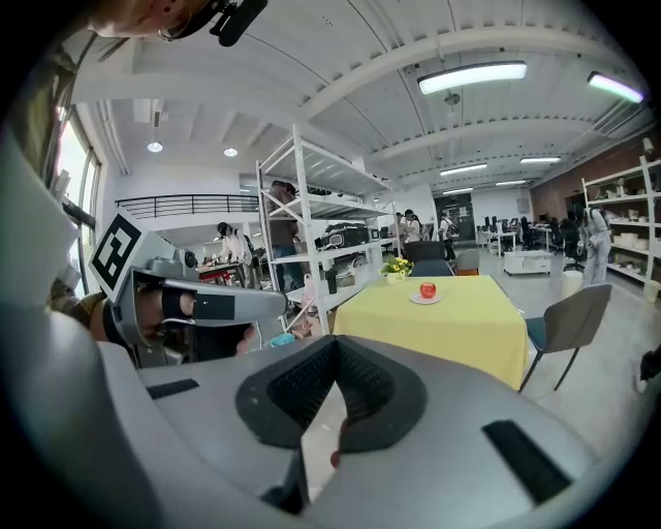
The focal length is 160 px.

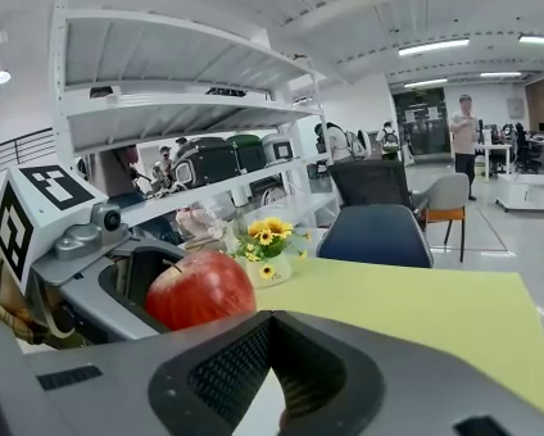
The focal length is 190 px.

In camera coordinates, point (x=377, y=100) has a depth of 445 cm.
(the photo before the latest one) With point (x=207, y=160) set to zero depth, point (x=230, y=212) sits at 184 cm.
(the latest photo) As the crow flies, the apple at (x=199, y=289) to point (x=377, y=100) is 616 cm.
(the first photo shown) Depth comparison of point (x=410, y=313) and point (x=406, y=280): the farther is point (x=406, y=280).
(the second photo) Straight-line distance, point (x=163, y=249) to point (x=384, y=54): 524 cm.
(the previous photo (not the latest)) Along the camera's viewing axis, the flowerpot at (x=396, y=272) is 103 cm out.
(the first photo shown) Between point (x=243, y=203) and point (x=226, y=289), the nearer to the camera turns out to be point (x=226, y=289).
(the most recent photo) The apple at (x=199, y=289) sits 12 cm from the camera.
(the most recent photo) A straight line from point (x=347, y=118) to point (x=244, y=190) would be 361 cm long.
